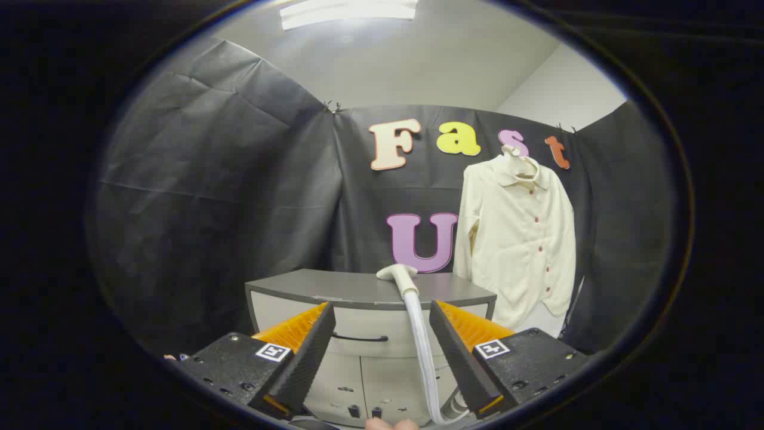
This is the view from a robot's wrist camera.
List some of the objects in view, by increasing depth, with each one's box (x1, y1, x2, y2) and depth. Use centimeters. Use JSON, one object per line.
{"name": "cream button-up shirt", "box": [453, 152, 576, 329], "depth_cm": 44.8}
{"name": "purple letter U", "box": [387, 213, 458, 273], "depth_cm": 84.6}
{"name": "purple letter s", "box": [498, 130, 529, 156], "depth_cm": 86.8}
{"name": "yellow letter a", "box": [436, 122, 481, 156], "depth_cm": 88.2}

